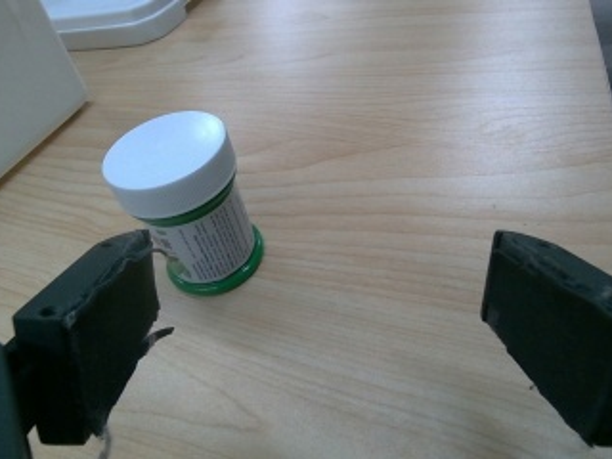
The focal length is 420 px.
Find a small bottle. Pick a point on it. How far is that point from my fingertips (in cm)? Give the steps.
Where the fingertips would meet: pixel (319, 253), depth ~ 11.2 cm
Small bottle: pixel (169, 163), depth ~ 12.2 cm
Forward = object depth - fingertip depth = 12.2 - 11.2 = 1.0 cm
Right of the fingertips ~ -4.3 cm
Down from the fingertips ~ -2.6 cm
Straight-line distance = sqrt(forward**2 + right**2 + down**2) = sqrt(1.0**2 + (-4.3)**2 + (-2.6)**2) = 5.1 cm
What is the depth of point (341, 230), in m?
0.164
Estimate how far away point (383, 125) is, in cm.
20.7
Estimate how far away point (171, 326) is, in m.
0.148
